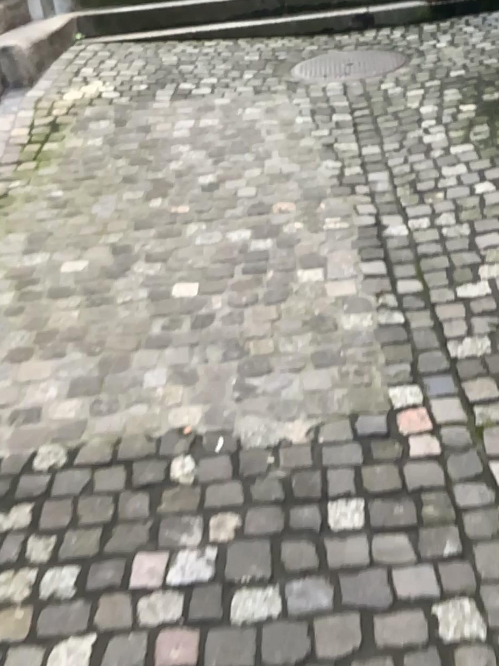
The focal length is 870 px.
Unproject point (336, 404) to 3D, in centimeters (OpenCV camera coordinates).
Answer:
(23, 19, 231)

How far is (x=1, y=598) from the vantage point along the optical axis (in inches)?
74.1

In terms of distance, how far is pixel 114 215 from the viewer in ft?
11.6

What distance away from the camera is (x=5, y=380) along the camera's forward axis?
8.54ft

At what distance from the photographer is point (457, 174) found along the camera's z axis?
3421mm

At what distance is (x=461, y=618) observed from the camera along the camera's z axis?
66.9 inches

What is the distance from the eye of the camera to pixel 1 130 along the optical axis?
15.2 feet

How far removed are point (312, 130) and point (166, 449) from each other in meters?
2.35

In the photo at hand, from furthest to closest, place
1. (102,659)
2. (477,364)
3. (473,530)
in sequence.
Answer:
(477,364)
(473,530)
(102,659)

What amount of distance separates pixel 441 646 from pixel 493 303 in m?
1.23

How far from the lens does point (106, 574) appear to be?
1.90 metres

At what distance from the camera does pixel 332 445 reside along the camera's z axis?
2.17m

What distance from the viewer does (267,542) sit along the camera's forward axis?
6.28 ft

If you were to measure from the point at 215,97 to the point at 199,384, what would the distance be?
2692mm

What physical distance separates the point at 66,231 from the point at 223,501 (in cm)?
176

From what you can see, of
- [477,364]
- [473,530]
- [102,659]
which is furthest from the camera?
[477,364]

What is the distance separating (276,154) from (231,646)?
2638 mm

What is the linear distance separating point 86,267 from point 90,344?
0.54 meters

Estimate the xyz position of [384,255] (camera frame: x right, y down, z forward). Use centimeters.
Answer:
(47, -27, 297)

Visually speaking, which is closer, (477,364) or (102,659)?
(102,659)

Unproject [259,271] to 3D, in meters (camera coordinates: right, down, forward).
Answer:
(0.04, -0.21, 2.97)

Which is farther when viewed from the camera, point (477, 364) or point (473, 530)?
point (477, 364)
